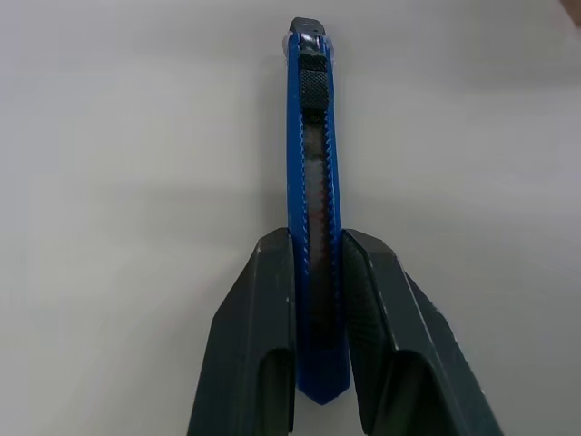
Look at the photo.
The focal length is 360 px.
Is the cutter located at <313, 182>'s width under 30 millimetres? yes
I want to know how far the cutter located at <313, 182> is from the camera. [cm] roughly 9.8 centimetres
